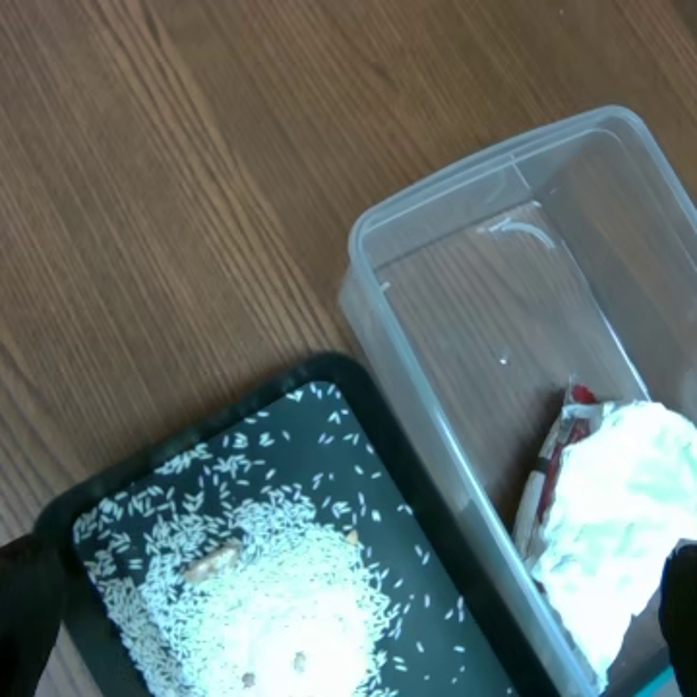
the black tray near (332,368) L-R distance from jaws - left by 22 millimetres
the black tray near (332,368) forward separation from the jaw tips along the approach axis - 258 millimetres
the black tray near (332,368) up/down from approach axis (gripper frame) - down by 101 millimetres
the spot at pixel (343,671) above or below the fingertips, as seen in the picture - below
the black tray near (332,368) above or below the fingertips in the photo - above
